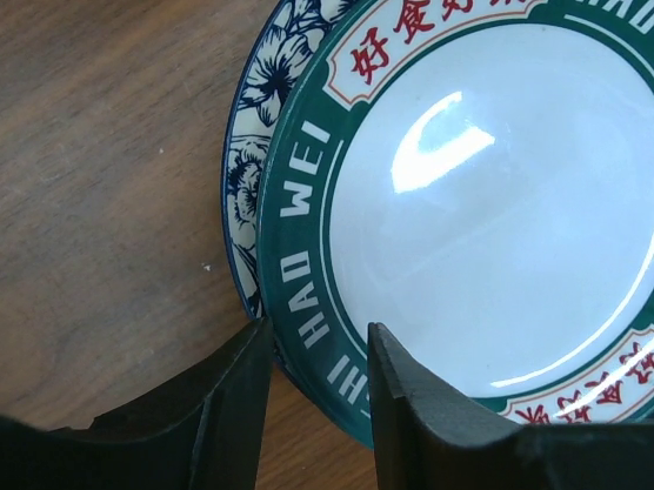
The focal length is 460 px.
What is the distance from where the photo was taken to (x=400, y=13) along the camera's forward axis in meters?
0.145

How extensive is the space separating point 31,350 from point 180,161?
9.4 cm

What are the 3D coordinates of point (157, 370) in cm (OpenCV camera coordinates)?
(-6.9, 5.1, 18.7)

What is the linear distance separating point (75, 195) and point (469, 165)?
146mm

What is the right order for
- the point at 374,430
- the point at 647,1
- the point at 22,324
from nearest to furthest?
the point at 374,430 < the point at 647,1 < the point at 22,324

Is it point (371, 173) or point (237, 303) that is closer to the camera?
point (371, 173)

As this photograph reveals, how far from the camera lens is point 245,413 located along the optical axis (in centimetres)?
10.5

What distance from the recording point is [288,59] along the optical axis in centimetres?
15.1

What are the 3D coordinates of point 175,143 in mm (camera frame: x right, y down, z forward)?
(-55, -37, 170)

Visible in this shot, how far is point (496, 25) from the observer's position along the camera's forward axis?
0.510ft

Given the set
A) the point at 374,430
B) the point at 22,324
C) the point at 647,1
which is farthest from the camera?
the point at 22,324

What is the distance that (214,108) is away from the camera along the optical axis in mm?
170

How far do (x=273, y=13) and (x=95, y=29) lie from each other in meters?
0.065

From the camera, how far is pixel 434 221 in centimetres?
17.5

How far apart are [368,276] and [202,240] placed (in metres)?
0.065

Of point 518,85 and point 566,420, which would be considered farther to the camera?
point 566,420

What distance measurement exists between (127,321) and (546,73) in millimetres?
185

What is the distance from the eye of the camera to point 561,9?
0.511 ft

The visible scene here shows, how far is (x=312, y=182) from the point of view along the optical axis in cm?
15.5

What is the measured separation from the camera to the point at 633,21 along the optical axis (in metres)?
0.159

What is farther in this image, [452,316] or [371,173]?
[452,316]

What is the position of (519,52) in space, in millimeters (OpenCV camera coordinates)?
(69, -69, 162)
